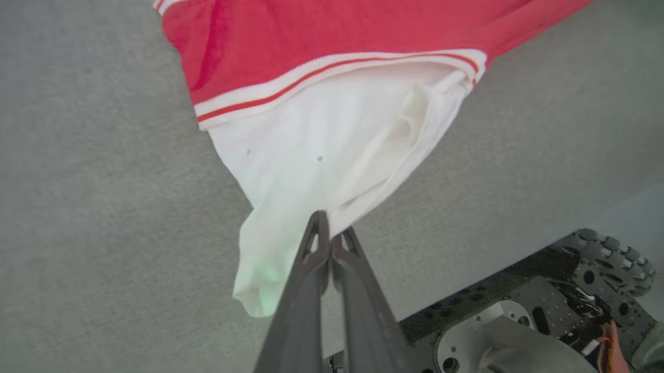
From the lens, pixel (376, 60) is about 6.2 inches away.
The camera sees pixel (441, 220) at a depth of 6.8 inches.
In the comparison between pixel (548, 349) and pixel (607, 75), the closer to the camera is pixel (607, 75).
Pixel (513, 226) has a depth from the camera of 7.0 inches.
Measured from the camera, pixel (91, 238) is 5.9 inches away.
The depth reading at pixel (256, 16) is 6.0 inches.
